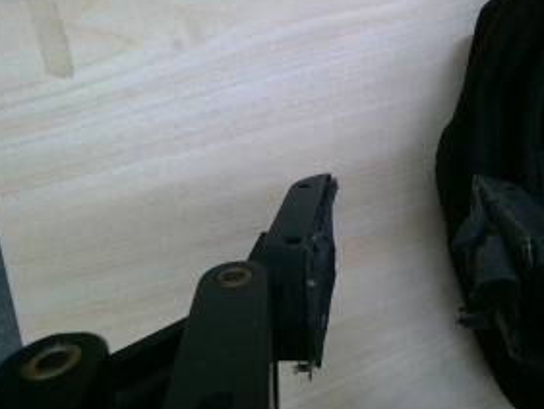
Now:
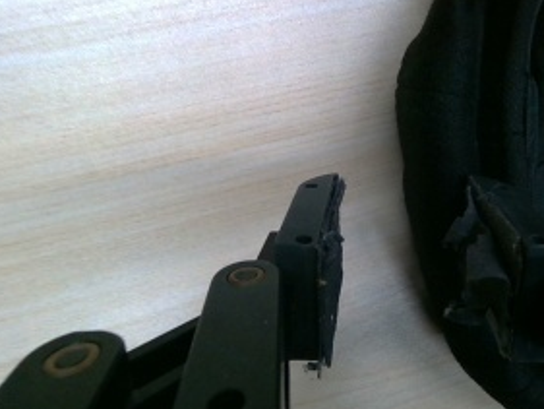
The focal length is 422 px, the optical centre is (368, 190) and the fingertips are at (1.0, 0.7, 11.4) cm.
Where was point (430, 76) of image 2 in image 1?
[462, 154]
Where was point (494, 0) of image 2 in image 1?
[509, 93]
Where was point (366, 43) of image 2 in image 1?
[408, 131]
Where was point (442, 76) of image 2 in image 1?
[471, 153]
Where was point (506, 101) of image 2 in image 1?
[526, 170]
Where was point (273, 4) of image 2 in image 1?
[335, 107]
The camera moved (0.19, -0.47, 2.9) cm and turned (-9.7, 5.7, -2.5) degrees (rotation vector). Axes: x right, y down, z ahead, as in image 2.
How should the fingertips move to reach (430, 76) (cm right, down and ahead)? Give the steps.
Same point in image 1: (462, 154)
Lens distortion: small
With the camera's turn undone = (462, 154) rotated by (9.7, -5.7, 2.5) degrees = (424, 85)
Disparity in y = 85 - 76 = 9 px, too small to triangulate
Estimated depth ≈ 11.0 cm
Right of the camera = (x - centre x) · depth / focal length = (430 - 368) · 11.0 / 422 = 1.6 cm
Down from the camera = (y - centre y) · depth / focal length = (76 - 190) · 11.0 / 422 = -3.0 cm
Offset = (right, down, depth) - fingertips = (1.6, -3.0, 11.0) - (1.0, 0.7, 11.4) = (0.6, -3.7, -0.4) cm
Between the fingers? no
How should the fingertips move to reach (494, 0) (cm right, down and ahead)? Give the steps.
Same point in image 1: (509, 93)
Lens distortion: small
With the camera's turn undone = (509, 93) rotated by (9.7, -5.7, 2.5) degrees = (476, 24)
Disparity in y = 24 - 0 = 24 px
Pixels from centre = 24 - 190 = -166 px
Depth = (focal length · move down - pixels from centre · move ahead) / disparity = (422 · (-0.47) - (-166) · 2.9) / 24 = (-198.34 - (-481.4)) / 24 = 283.06 / 24 = 11.8 cm
Right of the camera = (x - centre x) · depth / focal length = (494 - 368) · 11.8 / 422 = 3.5 cm
Down from the camera = (y - centre y) · depth / focal length = (0 - 190) · 11.8 / 422 = -5.3 cm
Offset = (right, down, depth) - fingertips = (3.5, -5.3, 11.8) - (1.0, 0.7, 11.4) = (2.5, -6.0, 0.4) cm
Between the fingers? no
